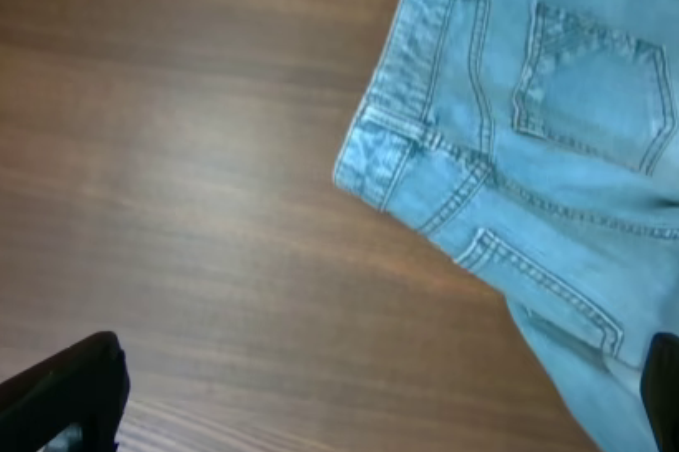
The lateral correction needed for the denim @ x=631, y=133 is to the right.
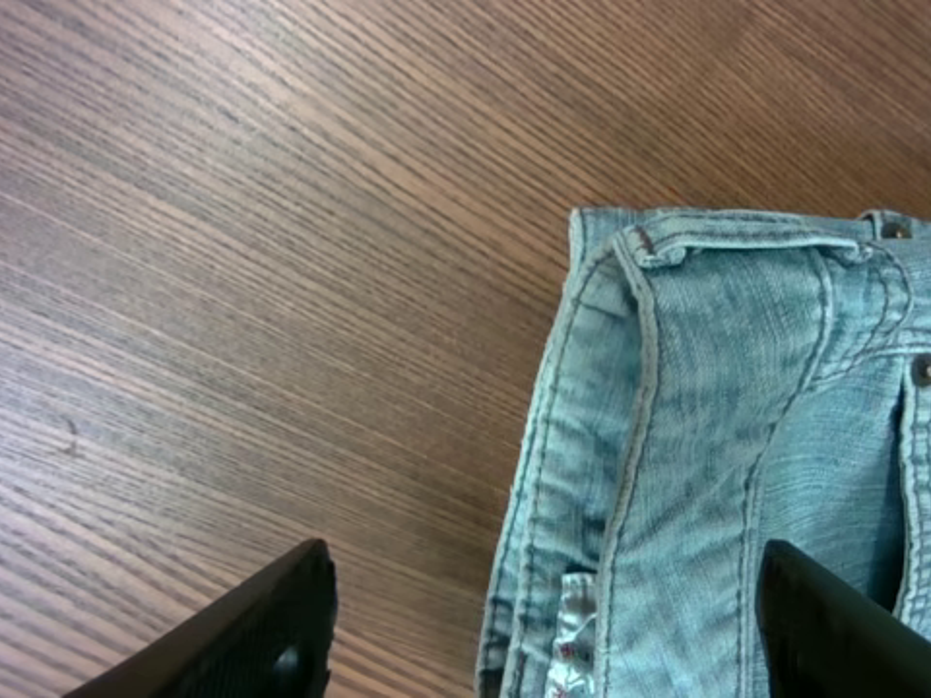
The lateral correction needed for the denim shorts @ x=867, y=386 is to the right.
